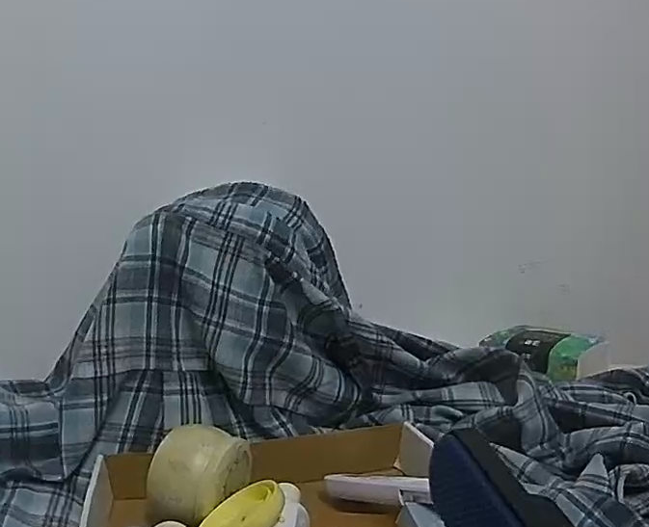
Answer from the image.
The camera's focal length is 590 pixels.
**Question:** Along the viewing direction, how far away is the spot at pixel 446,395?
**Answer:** About 51.1 cm from the camera.

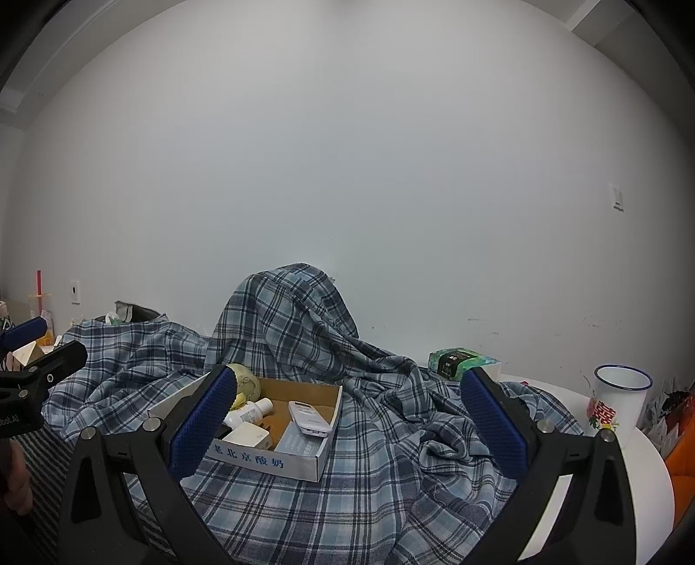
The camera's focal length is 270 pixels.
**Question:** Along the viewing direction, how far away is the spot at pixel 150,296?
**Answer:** About 63.2 cm from the camera.

